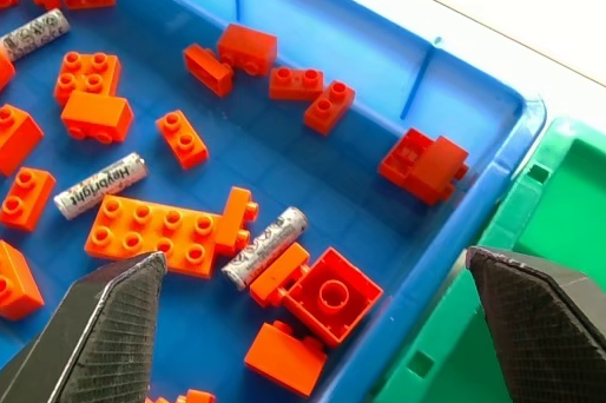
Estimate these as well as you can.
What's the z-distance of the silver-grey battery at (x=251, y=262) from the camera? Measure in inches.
8.3 inches

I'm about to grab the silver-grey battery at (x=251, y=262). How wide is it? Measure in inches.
0.5 inches

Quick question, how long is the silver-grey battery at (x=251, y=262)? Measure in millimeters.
47 millimeters

